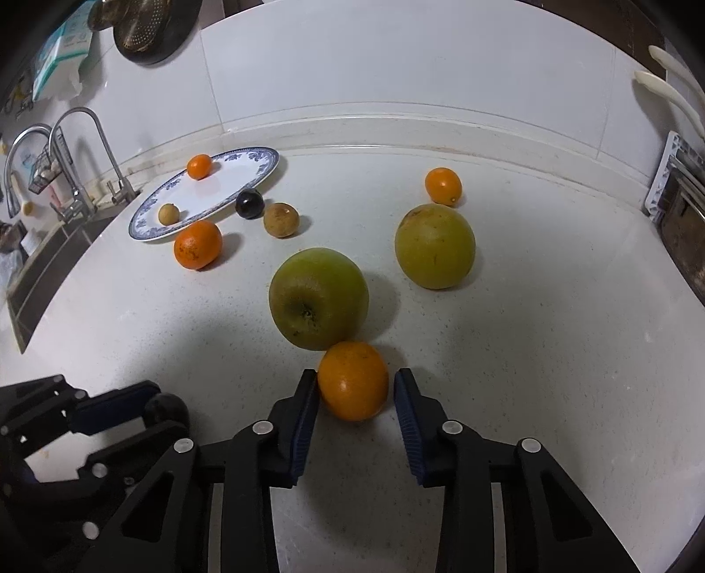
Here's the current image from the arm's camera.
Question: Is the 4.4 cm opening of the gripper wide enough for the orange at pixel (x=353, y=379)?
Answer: yes

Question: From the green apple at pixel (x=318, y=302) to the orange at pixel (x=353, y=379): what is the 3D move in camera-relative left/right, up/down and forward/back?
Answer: right: 1.5 cm, down: 3.0 cm, back: 1.1 cm

